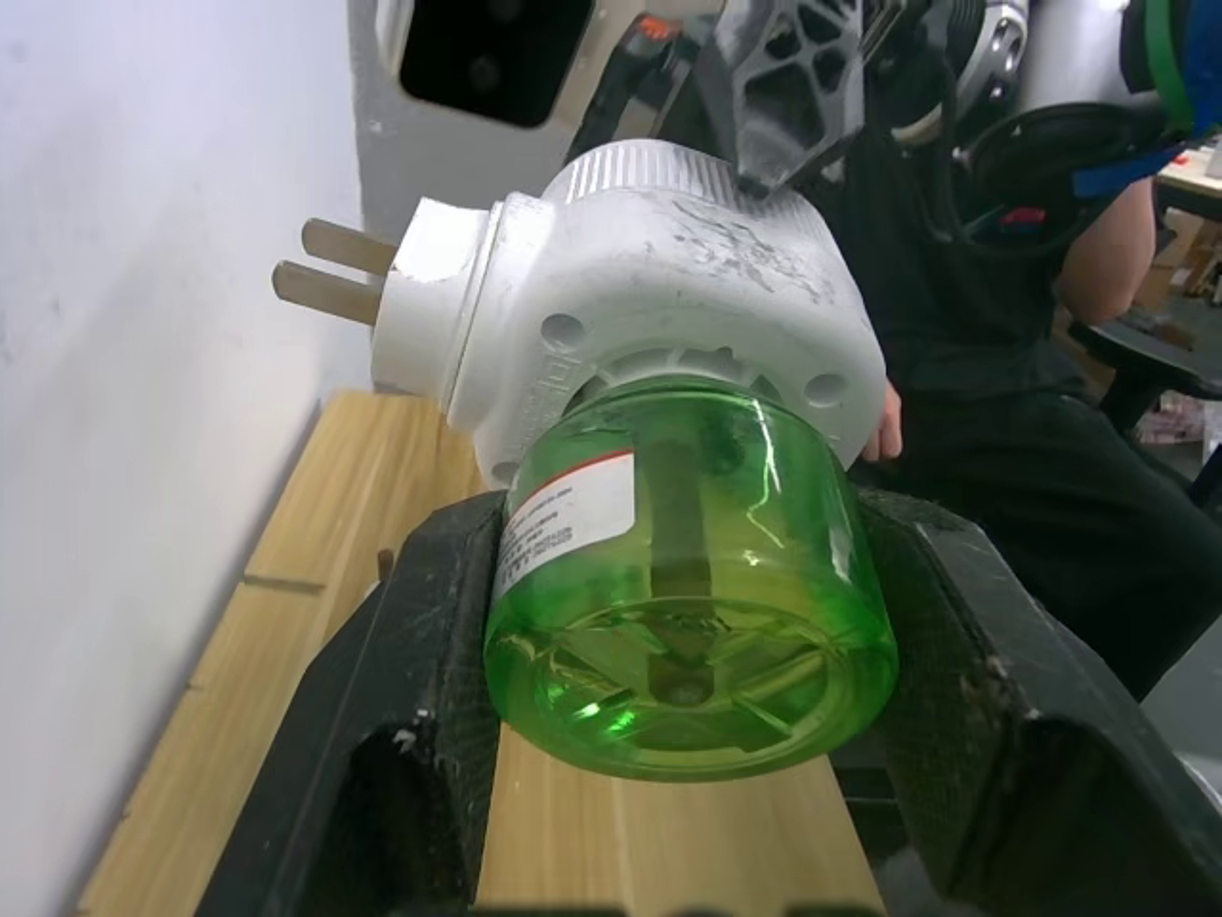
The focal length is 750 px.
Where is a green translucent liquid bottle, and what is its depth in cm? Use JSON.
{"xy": [690, 629], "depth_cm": 6.9}
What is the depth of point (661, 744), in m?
0.08
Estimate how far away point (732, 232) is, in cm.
10.0
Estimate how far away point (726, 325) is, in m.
0.09
